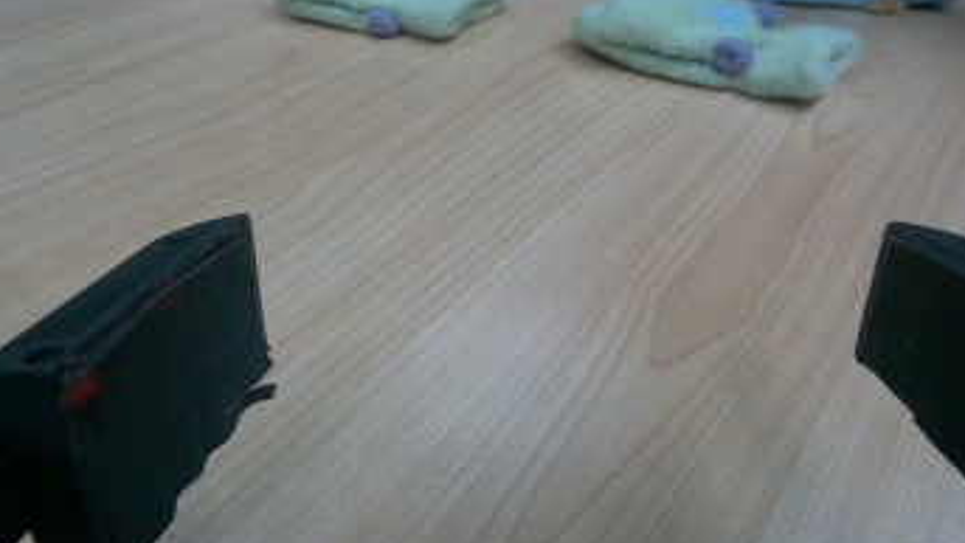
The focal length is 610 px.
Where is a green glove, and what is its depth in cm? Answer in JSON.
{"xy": [690, 35], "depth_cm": 25.8}
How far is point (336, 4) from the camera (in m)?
0.30
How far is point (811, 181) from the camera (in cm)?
21.2
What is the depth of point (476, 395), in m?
0.14
